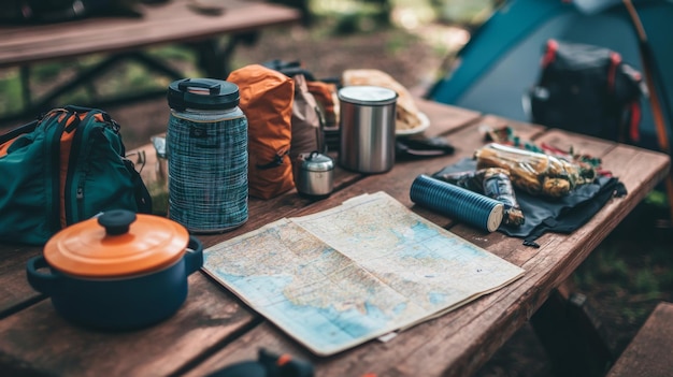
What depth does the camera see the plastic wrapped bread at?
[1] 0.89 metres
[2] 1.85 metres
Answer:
2
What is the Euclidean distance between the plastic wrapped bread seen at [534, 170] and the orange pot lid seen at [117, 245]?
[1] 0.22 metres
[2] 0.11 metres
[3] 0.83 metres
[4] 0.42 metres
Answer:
3
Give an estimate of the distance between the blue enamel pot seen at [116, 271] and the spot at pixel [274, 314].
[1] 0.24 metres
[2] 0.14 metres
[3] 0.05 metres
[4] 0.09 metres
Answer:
1
